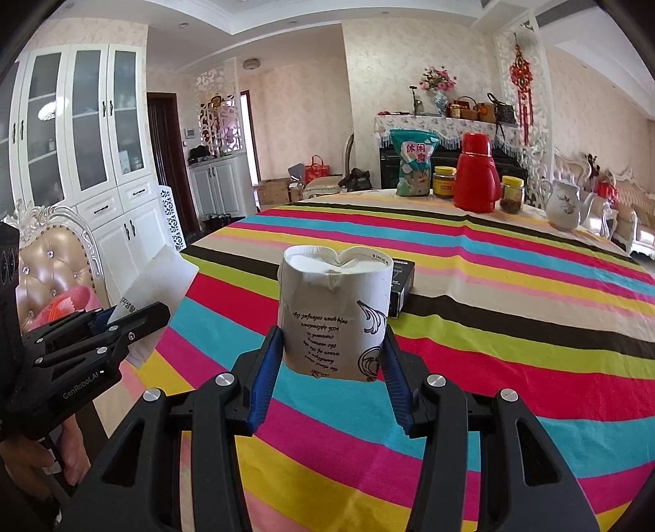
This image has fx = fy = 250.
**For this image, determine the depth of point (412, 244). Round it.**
48 centimeters

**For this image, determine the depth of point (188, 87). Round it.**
250 centimeters

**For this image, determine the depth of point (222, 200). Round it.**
316 centimeters

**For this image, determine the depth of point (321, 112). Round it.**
349 centimeters

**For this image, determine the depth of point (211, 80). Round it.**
255 centimeters

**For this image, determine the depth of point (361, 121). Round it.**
238 centimeters

